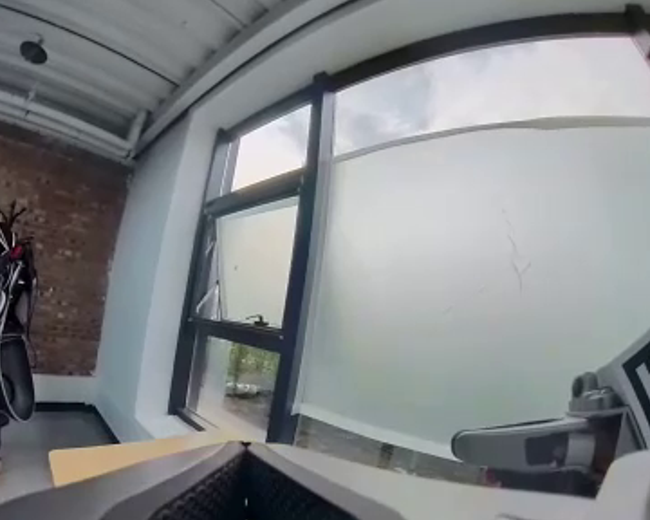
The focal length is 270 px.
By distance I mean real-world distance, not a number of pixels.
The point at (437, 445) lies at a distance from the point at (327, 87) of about 1.84 metres.
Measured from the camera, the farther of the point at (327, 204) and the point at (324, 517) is the point at (327, 204).
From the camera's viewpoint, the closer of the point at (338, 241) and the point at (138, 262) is the point at (338, 241).
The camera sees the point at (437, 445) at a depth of 0.87 metres.
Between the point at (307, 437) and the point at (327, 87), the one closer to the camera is the point at (307, 437).
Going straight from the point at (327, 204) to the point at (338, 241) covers 0.21 metres.
